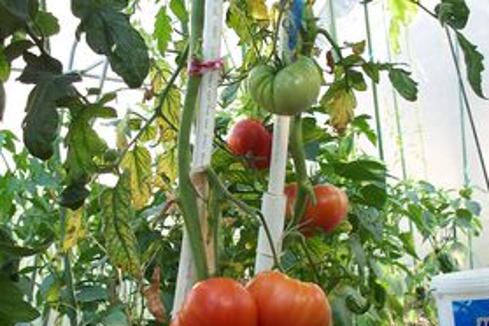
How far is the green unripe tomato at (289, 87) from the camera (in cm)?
113.5
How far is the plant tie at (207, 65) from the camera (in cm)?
106.1
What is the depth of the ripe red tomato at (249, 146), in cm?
135.3
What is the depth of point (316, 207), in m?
1.290
